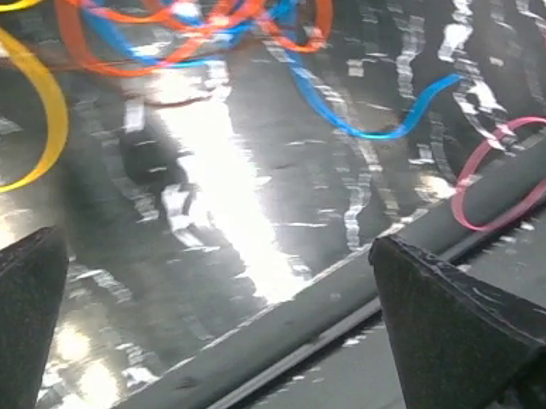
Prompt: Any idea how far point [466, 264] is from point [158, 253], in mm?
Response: Just about 180 millimeters.

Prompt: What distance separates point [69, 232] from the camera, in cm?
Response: The depth is 25.8 centimeters.

